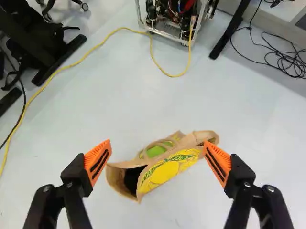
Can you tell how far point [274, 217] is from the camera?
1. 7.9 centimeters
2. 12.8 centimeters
1

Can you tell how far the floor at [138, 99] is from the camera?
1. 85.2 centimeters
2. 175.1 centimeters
1

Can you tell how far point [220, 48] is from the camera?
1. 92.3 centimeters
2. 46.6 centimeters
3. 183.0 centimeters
1

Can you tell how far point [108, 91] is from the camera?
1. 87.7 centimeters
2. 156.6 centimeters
1

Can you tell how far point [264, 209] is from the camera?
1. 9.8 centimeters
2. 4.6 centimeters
1

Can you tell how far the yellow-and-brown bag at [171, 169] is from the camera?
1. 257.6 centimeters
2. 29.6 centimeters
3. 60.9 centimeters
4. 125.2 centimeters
3

